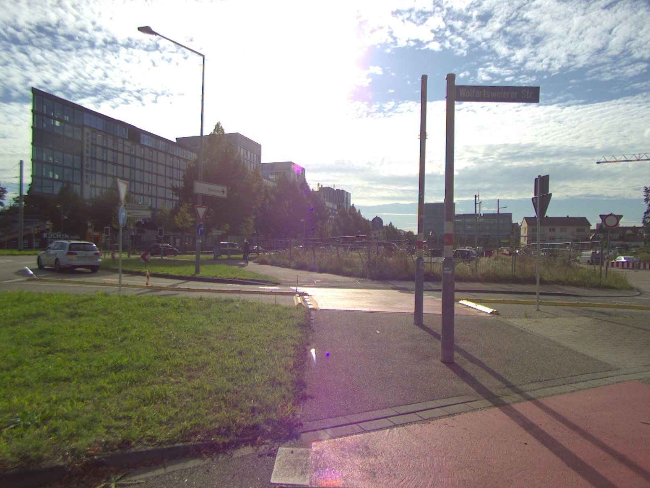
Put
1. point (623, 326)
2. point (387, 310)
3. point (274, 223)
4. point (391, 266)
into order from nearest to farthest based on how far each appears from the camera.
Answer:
point (623, 326) → point (387, 310) → point (391, 266) → point (274, 223)

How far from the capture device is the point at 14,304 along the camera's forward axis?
7213 mm

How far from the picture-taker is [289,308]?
767cm

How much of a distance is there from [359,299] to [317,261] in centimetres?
1219

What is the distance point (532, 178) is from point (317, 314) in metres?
6.69

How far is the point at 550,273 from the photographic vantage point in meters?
17.7

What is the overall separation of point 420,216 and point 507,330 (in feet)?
8.20

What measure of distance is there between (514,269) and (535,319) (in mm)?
10484

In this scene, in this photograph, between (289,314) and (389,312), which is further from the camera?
(389,312)

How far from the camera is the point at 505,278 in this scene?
17.2m

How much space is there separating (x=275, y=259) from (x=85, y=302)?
70.3ft

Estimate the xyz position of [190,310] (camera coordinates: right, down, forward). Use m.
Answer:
(-2.47, 1.18, 7.26)

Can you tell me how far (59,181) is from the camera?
65.6 m

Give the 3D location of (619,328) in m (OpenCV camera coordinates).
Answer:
(5.03, 1.39, 6.99)

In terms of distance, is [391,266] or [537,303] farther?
[391,266]

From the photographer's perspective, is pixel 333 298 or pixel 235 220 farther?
pixel 235 220

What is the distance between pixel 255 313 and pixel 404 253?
486 inches

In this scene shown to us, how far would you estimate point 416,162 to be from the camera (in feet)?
25.4

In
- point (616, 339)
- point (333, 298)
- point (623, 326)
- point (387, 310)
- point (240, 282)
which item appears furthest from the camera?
point (240, 282)

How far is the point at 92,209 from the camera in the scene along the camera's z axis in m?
72.1

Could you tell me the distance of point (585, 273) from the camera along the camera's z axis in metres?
17.7

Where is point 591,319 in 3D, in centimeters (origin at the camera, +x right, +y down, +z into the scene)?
(505, 138, 773)

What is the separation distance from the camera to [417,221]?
771cm
